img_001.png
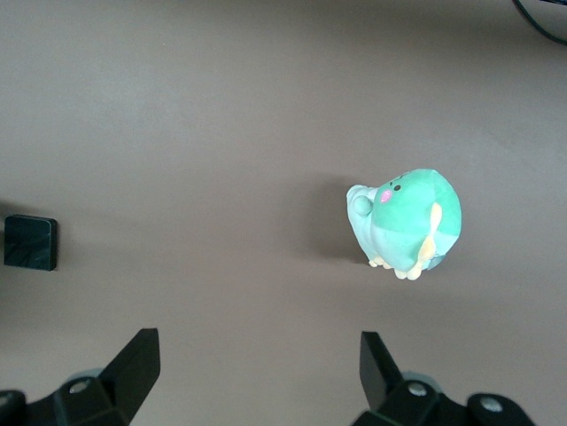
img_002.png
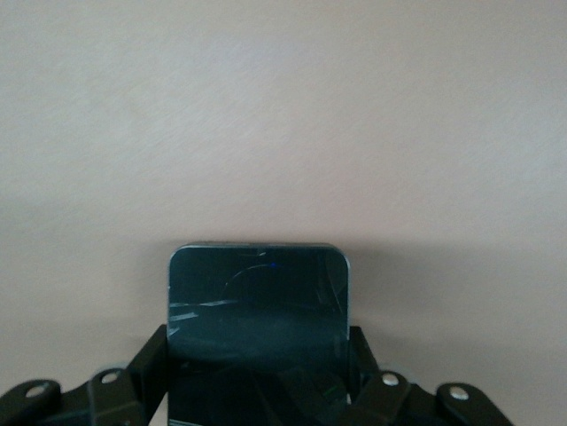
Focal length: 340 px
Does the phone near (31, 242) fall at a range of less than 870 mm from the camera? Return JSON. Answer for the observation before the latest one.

{"estimate": true}

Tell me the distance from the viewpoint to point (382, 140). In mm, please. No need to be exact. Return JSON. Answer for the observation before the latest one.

{"estimate_mm": 545}

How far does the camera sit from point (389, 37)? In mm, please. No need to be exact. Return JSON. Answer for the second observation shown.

{"estimate_mm": 163}

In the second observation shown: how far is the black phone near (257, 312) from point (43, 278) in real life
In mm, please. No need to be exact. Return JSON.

{"estimate_mm": 109}

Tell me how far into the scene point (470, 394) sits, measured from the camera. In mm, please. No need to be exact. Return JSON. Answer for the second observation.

{"estimate_mm": 99}

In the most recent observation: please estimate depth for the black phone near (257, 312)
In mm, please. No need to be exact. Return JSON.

{"estimate_mm": 137}

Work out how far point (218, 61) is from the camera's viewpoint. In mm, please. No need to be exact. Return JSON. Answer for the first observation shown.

{"estimate_mm": 523}

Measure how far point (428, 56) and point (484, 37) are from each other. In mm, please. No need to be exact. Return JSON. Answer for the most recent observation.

{"estimate_mm": 29}

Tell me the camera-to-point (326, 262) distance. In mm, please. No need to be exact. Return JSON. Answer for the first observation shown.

{"estimate_mm": 571}

